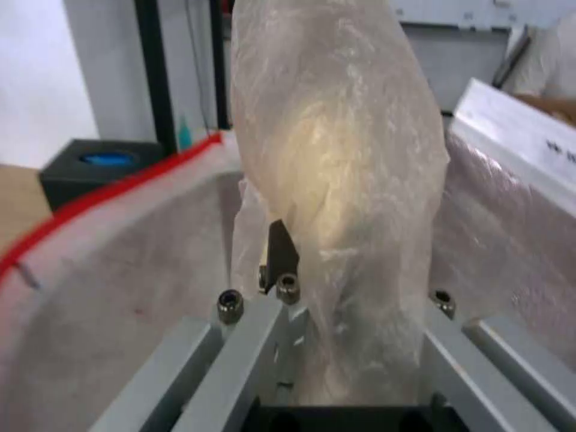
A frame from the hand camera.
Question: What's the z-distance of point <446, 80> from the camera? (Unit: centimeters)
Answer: Its depth is about 266.4 cm.

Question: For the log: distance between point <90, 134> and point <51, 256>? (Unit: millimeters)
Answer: Roughly 633 mm in a straight line.

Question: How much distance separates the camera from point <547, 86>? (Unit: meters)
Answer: I'd estimate 1.416 m.

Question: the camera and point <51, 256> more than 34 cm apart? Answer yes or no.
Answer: No

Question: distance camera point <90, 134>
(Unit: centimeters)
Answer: Its depth is about 68.5 cm.

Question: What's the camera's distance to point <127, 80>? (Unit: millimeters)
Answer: Looks like 750 mm.

